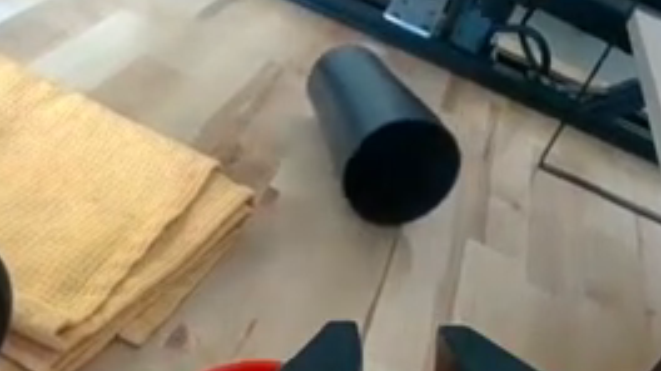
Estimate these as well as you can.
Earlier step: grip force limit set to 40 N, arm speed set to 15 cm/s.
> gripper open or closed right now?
Open, fingers apart
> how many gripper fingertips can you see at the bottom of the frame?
Two fingertips are visible.
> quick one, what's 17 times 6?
17 times 6 is 102.
> Say the depth of the orange cloth at [8, 196]. Roughly is fine. Answer in a sentence.
The orange cloth at [8, 196] lies at roughly 0.39 m from the camera.
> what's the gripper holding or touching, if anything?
Nothing visible
> What's the distance to pixel [221, 274] from the camera position? Roughly is fine. Answer in a sentence.
Pixel [221, 274] is at a depth of 0.41 m.
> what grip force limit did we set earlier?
The grip force limit was set to 40 N.
